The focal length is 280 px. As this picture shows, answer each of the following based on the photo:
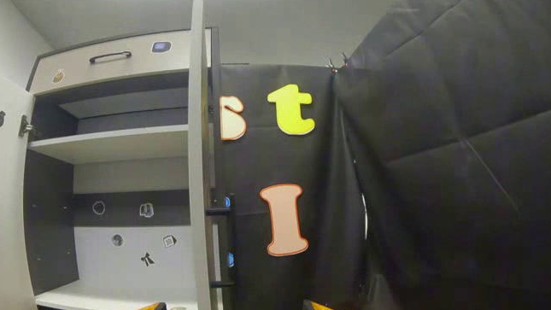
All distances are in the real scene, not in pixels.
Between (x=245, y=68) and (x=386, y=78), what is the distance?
2.115 feet

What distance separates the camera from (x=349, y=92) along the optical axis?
1072 mm

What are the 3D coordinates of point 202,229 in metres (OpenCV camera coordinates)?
(-0.073, 0.085, 0.260)

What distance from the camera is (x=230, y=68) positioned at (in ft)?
3.937

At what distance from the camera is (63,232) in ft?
1.894

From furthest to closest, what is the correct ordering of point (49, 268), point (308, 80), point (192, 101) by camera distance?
point (308, 80), point (49, 268), point (192, 101)

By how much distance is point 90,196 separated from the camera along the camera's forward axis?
26.88 inches

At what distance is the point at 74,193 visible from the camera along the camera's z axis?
67.4 cm

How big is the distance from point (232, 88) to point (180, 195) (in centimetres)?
62.8

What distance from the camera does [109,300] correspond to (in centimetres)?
47.8

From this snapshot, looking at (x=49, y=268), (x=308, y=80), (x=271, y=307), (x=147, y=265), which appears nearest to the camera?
(x=49, y=268)

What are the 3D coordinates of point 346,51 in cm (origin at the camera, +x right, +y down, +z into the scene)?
(37.9, -61.6, 131.5)

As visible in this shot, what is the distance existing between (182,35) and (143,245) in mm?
676

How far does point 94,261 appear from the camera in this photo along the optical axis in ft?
2.051

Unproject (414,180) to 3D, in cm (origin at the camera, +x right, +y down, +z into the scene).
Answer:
(39.8, 6.8, 71.0)

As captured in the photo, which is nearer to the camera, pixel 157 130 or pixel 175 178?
pixel 157 130

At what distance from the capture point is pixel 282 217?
0.993 m

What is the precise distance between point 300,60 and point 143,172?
0.965m

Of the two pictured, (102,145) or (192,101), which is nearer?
(192,101)

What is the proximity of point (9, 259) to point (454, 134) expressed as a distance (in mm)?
1043

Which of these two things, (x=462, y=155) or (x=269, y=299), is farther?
(x=269, y=299)

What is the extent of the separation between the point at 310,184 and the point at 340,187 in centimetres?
11.9

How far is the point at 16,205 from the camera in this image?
387 millimetres
